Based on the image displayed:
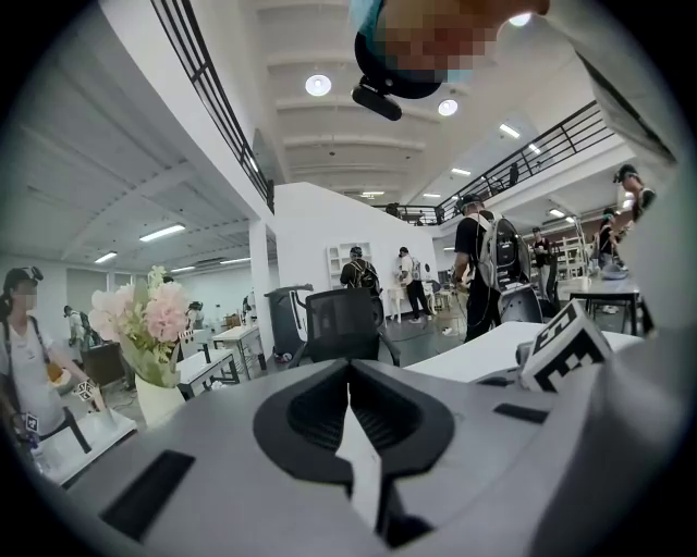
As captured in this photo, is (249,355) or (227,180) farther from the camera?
(249,355)

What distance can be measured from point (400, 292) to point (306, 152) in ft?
20.793

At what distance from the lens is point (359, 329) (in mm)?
1118

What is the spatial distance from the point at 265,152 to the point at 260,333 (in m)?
5.421

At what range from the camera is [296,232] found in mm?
3791

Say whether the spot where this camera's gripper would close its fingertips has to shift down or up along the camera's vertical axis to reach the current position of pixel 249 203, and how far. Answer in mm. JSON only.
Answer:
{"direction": "up", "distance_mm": 1227}

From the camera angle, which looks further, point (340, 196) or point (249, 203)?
point (340, 196)

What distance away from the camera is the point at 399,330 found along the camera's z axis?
125.72 inches

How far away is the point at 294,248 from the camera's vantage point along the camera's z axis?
3.770 m

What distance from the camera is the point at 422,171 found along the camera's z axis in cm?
682.5

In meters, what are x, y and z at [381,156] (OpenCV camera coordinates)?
(1.512, -5.372, 6.185)

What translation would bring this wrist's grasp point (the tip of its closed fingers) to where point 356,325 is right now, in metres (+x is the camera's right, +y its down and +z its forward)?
(0.058, 0.284, 1.020)

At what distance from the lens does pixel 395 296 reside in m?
3.864

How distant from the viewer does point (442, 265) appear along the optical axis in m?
7.764

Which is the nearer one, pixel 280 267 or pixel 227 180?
pixel 227 180

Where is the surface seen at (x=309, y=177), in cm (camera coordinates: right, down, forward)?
(-182.2, -490.0, 720.4)

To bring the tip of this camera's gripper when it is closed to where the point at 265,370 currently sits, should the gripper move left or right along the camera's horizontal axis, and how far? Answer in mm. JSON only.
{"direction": "left", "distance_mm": 1272}

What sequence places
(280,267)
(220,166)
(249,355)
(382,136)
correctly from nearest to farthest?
(220,166)
(249,355)
(280,267)
(382,136)

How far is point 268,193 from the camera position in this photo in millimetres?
3832

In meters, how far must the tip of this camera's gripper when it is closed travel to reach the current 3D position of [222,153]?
2.444

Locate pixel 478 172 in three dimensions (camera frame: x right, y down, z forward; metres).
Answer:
(6.487, -5.236, 6.006)

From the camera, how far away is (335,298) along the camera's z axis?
1234 mm

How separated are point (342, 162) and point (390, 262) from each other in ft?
18.033

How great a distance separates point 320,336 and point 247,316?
2125mm

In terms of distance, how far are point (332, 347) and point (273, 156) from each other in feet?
18.591

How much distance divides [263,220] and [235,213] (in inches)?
25.14

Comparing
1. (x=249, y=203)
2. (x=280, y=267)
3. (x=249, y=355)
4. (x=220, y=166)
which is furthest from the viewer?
(x=280, y=267)
